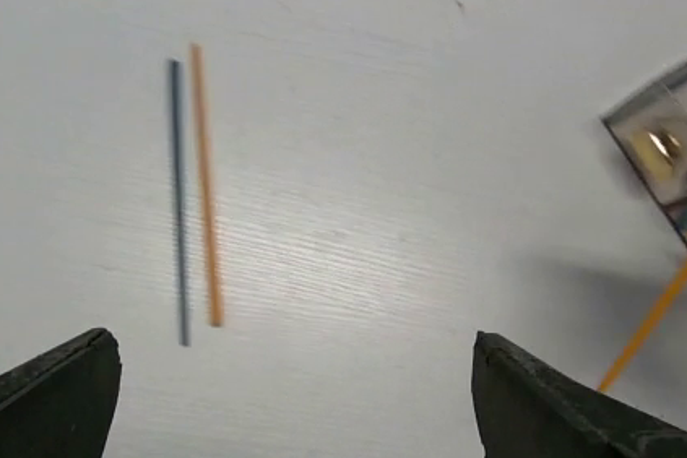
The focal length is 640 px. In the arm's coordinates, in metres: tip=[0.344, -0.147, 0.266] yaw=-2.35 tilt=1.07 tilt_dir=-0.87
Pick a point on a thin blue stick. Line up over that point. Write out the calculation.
Thin blue stick: at (174, 64)
Going straight down, the gripper lands at: (244, 373)
Gap right in the picture ≈ -0.052 m
Gap up in the picture ≈ 0.202 m
Picture right, in the arm's axes = (cos(yaw), sin(yaw)) = (cos(-2.35), sin(-2.35)) = (-0.703, -0.711)
Picture up, in the arm's axes = (-sin(yaw), cos(yaw)) = (0.711, -0.703)
Move = gap right · picture right + gap up · picture up = -0.052 · (-0.703, -0.711) + 0.202 · (0.711, -0.703) = (0.180, -0.105) m
Target = tip + move = (0.344, -0.147) + (0.180, -0.105) = (0.524, -0.252) m
Distance to move = √(0.180² + (-0.105)²) = 0.208 m
Lined up to begin with (within 0.02 m)? 0.208 ≥ 0.02, so no
